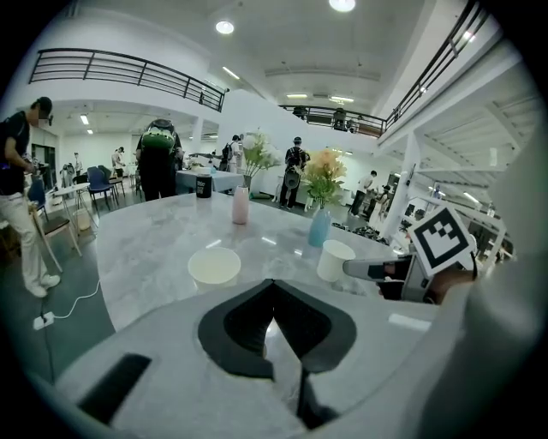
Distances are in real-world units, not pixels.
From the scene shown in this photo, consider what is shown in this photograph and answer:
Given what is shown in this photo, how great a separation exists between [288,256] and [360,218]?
469.3 cm

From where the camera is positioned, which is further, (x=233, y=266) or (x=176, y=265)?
(x=176, y=265)

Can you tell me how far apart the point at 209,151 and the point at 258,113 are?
7.510ft

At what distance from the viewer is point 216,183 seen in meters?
1.322

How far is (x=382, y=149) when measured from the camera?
3.247 m

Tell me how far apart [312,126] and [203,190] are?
3.864 metres

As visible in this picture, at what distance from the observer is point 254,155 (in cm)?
36.7

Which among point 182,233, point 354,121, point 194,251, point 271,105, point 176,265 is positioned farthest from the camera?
point 354,121

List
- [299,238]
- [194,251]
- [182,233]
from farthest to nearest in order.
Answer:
1. [299,238]
2. [182,233]
3. [194,251]

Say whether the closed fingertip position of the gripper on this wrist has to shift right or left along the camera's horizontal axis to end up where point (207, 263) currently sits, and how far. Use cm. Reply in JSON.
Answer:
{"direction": "left", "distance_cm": 10.0}

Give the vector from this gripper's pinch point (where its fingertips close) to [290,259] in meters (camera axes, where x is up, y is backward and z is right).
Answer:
(-0.055, -0.207, 0.034)

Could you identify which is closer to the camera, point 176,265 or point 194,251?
point 176,265

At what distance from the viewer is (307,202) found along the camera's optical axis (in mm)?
3340

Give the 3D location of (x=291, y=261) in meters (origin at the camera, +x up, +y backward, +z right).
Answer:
(-0.112, -0.308, 0.043)

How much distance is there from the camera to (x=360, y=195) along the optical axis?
3676 mm

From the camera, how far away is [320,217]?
1.204ft

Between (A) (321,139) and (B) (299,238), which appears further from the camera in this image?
(A) (321,139)

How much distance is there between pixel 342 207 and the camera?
4.810 meters

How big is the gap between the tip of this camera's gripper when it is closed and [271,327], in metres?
0.120

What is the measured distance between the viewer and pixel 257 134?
34.9 cm

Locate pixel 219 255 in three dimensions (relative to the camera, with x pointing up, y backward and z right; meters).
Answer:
(-0.058, -0.181, -0.082)

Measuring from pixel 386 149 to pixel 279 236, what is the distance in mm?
4989

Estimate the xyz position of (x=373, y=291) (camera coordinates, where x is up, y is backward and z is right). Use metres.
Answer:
(-0.178, -0.234, 0.234)

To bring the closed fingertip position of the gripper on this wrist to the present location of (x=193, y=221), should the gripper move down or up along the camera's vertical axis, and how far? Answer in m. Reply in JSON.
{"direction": "up", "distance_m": 0.036}

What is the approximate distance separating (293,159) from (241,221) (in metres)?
2.740

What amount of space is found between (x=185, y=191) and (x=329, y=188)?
171.9cm

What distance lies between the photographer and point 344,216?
12.298 feet
